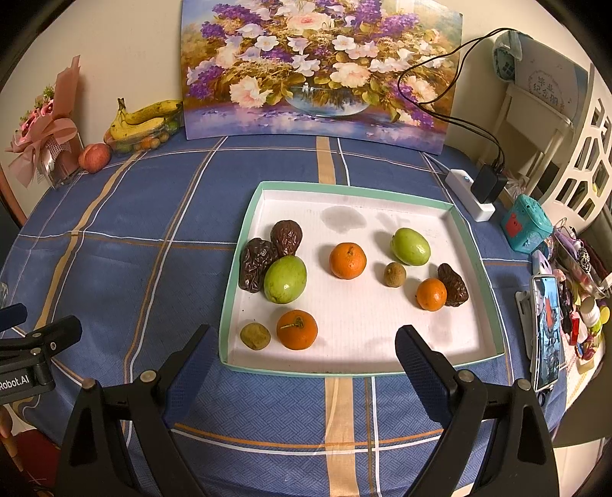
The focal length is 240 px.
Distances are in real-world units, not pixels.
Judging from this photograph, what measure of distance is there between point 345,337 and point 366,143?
39.8 cm

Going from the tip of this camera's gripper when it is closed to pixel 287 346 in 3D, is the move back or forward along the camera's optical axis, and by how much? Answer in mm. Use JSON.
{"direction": "forward", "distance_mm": 60}

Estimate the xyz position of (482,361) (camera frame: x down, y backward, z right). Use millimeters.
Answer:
(111, -189, 199)

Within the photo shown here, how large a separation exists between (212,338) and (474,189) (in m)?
0.441

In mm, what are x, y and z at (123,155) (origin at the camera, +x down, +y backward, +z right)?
(-267, -410, -454)

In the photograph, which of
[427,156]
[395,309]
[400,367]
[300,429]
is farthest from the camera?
[427,156]

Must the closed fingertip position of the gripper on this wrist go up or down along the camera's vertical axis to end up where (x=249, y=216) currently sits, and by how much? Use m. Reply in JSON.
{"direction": "up", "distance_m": 0.091}

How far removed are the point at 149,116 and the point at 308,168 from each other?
1.350ft

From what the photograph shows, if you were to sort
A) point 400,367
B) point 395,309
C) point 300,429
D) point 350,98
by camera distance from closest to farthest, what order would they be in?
point 300,429, point 400,367, point 395,309, point 350,98

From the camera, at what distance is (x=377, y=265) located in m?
0.261

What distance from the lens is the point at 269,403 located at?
0.573 ft

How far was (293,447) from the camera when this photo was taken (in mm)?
151

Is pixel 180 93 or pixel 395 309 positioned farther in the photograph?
pixel 180 93

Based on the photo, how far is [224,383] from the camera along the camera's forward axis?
0.594 ft

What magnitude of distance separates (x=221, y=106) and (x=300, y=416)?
1.733 feet

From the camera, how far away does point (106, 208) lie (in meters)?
0.299

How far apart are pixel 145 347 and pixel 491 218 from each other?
566 millimetres

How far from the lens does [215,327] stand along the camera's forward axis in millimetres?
212

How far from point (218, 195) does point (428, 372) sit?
1.081 ft

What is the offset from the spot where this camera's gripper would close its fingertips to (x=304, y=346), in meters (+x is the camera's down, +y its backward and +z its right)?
(0.034, -0.059, -0.002)

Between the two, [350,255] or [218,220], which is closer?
[350,255]

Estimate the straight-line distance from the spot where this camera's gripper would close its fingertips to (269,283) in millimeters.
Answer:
88

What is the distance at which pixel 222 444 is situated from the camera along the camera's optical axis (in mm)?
147

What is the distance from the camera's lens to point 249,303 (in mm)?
227

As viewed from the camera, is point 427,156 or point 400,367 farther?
point 427,156

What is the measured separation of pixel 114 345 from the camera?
7.22 inches

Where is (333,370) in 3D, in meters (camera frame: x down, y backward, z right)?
(0.097, -0.195, 0.026)
